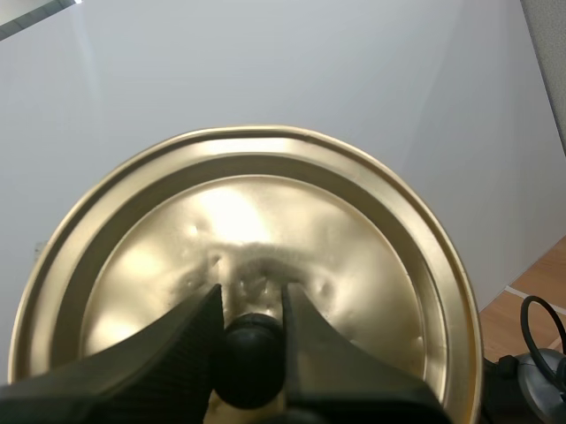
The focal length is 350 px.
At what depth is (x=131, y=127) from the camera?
427 millimetres

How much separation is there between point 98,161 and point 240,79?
0.687ft

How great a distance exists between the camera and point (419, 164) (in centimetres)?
58.7

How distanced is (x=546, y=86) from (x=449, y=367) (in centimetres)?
76.4

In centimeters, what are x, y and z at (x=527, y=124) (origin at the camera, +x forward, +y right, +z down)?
(65.7, 46.0, -16.7)

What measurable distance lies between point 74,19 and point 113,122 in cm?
11.8

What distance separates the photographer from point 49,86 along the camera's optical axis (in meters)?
0.391

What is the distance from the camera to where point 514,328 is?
2.081 ft

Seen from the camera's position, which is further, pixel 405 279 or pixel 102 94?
pixel 102 94

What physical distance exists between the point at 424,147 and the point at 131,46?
464 millimetres

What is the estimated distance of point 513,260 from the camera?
70.7cm

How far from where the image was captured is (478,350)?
12.6 centimetres

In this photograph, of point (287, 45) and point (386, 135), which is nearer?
point (287, 45)

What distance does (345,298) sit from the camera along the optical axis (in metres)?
0.137

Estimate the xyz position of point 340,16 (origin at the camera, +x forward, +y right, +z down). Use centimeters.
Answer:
(49.8, 7.4, -28.5)

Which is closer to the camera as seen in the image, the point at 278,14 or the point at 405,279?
the point at 405,279

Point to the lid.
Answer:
(355, 222)

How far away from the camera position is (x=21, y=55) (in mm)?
378
